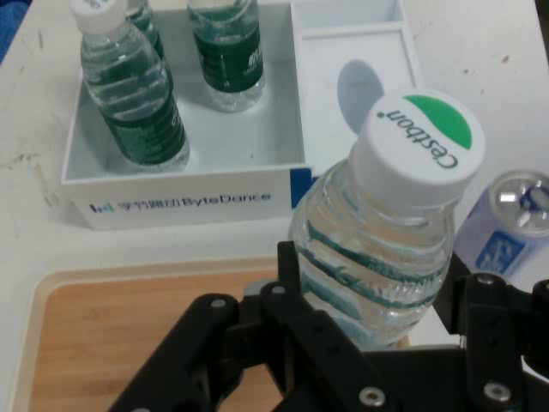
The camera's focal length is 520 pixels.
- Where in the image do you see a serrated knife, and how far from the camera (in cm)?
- This image doesn't seem to have a serrated knife in it.
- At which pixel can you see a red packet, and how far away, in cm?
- No red packet in view, so I can't say.
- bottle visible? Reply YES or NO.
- YES
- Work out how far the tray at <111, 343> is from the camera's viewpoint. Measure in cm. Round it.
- The tray at <111, 343> is at a depth of 42 centimeters.
